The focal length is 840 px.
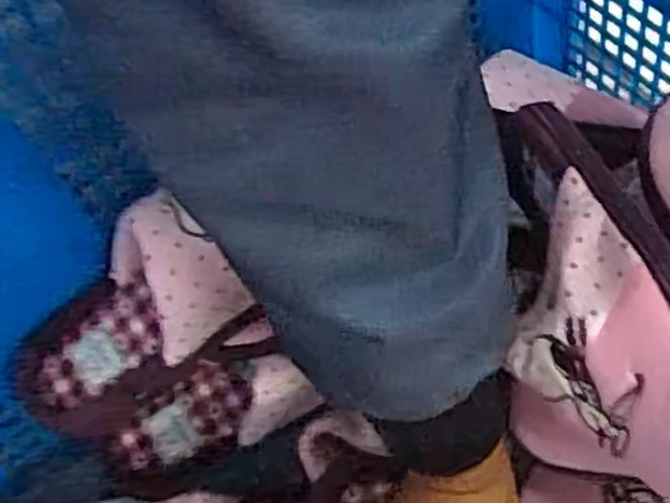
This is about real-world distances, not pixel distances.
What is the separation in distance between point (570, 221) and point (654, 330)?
0.247 feet

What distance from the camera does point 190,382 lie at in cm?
61.0

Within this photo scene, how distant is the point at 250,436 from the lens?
583mm

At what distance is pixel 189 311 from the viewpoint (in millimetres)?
502

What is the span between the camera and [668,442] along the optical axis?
33.9 centimetres

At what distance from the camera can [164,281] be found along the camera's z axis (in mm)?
490

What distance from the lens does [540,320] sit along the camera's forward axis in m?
0.39

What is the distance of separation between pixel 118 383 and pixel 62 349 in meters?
0.04

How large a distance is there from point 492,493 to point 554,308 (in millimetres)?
111

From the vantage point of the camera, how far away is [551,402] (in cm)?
39.8

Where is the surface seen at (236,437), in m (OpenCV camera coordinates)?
(-0.058, 0.122, 0.590)

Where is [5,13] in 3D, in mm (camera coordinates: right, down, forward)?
(-143, -110, 442)

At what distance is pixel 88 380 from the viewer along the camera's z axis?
544 millimetres

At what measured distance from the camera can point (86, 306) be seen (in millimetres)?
565

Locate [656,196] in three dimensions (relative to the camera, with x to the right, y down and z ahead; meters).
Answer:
(0.165, -0.028, 0.411)
